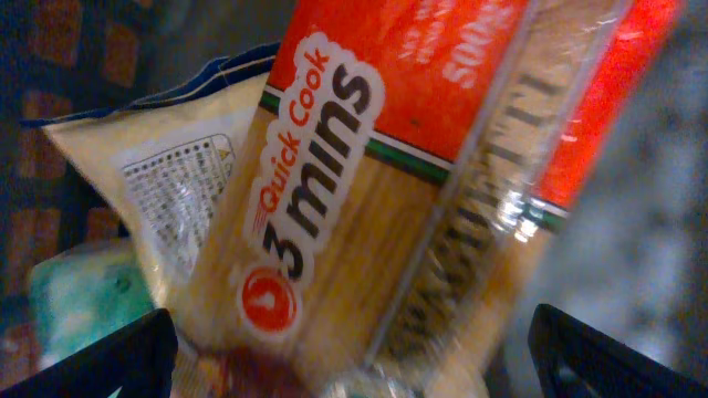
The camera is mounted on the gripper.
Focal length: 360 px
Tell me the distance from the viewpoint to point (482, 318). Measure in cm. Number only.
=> 8.1
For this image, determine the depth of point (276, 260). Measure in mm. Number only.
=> 89
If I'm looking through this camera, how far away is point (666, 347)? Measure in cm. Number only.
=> 13.1
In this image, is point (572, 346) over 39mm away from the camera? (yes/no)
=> Yes
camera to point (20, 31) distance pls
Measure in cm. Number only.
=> 10.3
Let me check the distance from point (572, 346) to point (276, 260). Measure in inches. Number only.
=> 2.8
